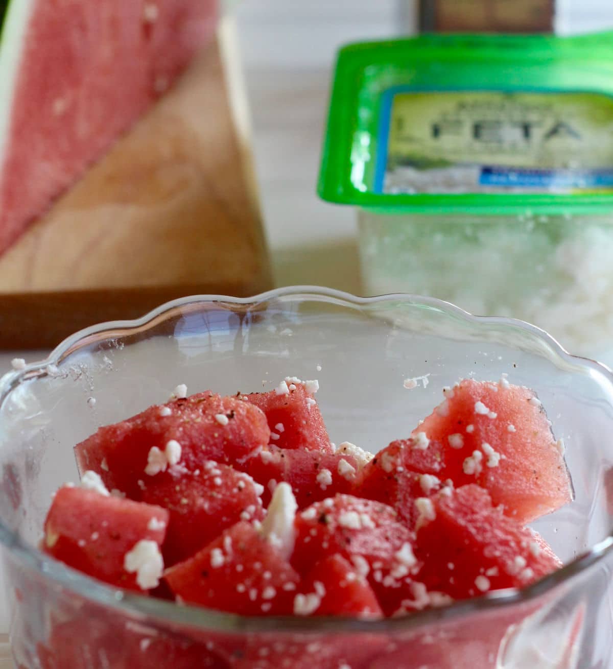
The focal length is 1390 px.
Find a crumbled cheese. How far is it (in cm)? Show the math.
Position in the image: (281, 520)
Endpoints: (281, 554), (282, 482)
Apparent size = √((282 - 281)² + (554 - 482)²) = 72 px
True size ≈ 1.6 cm
Depth = focal length · true size / apparent size = 1390 · 1.6 / 72 = 30.9 cm
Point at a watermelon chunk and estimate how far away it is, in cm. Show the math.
Position in the image: (179, 427)
Endpoints: (79, 465), (265, 416)
Apparent size = √((265 - 79)² + (465 - 416)²) = 192 px
True size ≈ 4.7 cm
Depth = focal length · true size / apparent size = 1390 · 4.7 / 192 = 34.0 cm
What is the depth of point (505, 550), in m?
0.305
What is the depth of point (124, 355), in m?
0.386
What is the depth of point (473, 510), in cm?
31.1
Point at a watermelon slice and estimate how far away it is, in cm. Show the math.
Position in the image: (495, 447)
Endpoints: (433, 412), (571, 491)
Apparent size = √((571 - 433)² + (491 - 412)²) = 159 px
True size ≈ 4.0 cm
Depth = focal length · true size / apparent size = 1390 · 4.0 / 159 = 35.0 cm
